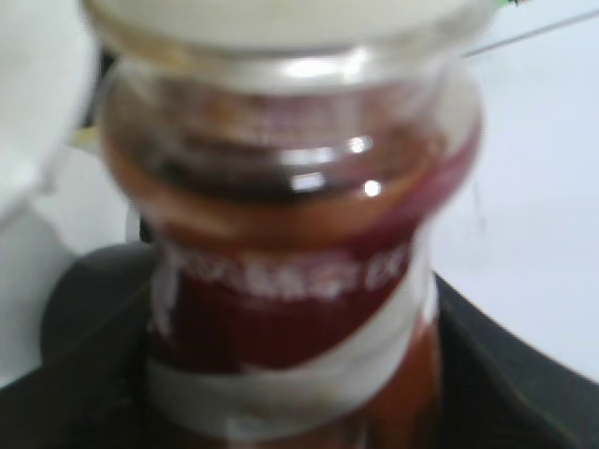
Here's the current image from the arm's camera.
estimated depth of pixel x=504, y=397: 2.8 in.
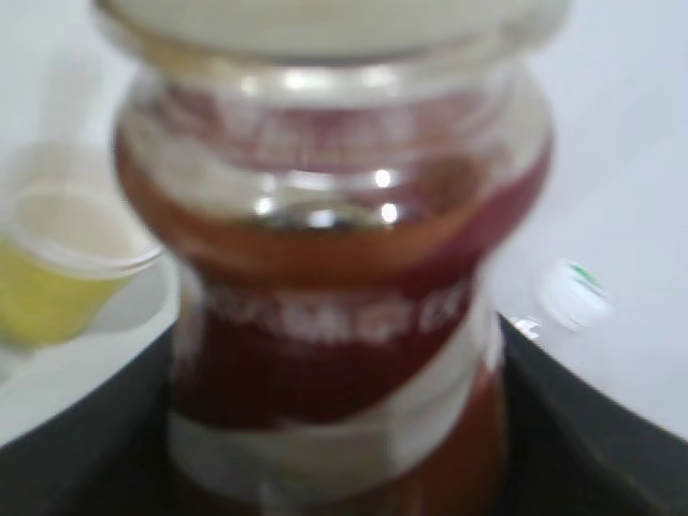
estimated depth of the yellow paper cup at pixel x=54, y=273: 8.9 in.
